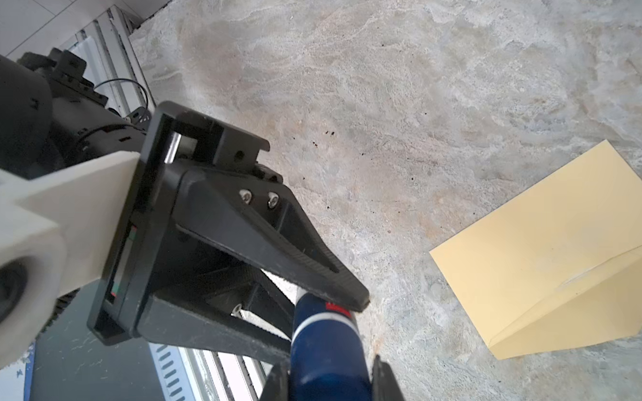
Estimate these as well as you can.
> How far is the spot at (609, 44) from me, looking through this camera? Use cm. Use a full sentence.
Measured from the camera, the spot at (609, 44) is 35.6 cm away.
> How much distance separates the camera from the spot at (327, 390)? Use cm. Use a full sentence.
The camera sees the spot at (327, 390) at a depth of 8.8 cm.
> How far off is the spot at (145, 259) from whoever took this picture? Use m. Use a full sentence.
The spot at (145, 259) appears at a camera distance of 0.132 m.
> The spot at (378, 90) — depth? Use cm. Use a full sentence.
The z-distance from the camera to the spot at (378, 90) is 42.6 cm.
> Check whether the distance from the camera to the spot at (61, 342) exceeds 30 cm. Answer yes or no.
yes
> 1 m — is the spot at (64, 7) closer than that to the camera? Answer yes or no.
yes
